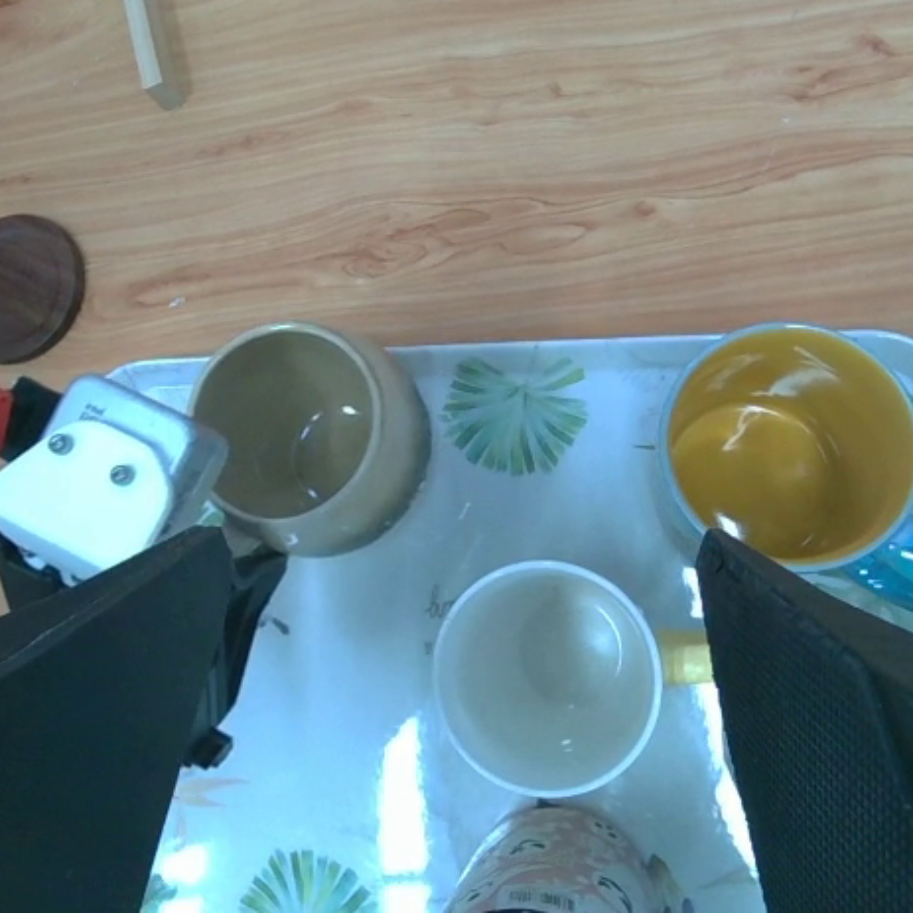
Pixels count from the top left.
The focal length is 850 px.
<question>Which side of the beige mug at pixel x=312, y=405 would you tap to send it away from the middle of the picture, right or left?
A) right
B) left</question>
<answer>A) right</answer>
<question>A point one quarter of the way from the beige mug at pixel x=312, y=405 toward the blue mug at pixel x=787, y=434 lies on which side of the beige mug at pixel x=312, y=405, left or right?
A) left
B) right</question>
<answer>B) right</answer>
<question>If only the right half of the picture were kept, would the blue mug at pixel x=787, y=434 be cropped out?
A) yes
B) no</question>
<answer>B) no</answer>
